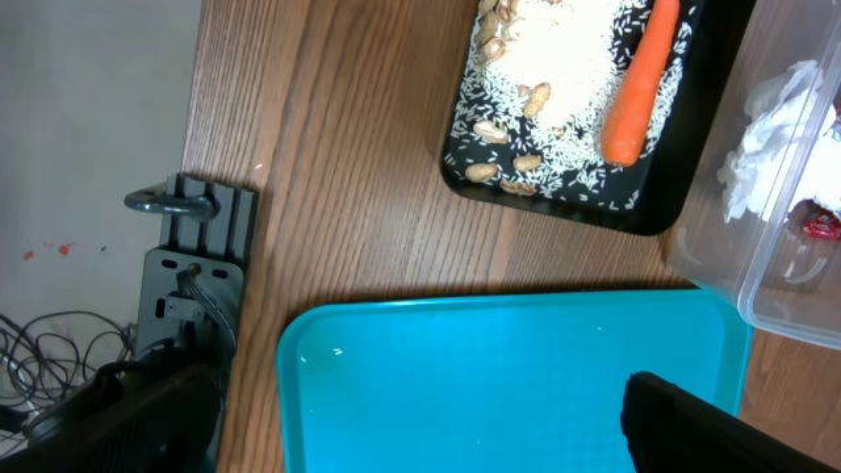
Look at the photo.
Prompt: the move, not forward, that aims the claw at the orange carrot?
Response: Right: 14.9 centimeters / up: 0.9 centimeters.

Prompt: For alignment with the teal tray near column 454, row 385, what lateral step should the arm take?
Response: Right: 2.8 centimeters.

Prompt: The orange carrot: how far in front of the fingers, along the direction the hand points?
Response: 24.4 centimeters.

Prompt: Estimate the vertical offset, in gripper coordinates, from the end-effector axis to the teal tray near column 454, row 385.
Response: Down: 21.1 centimeters.

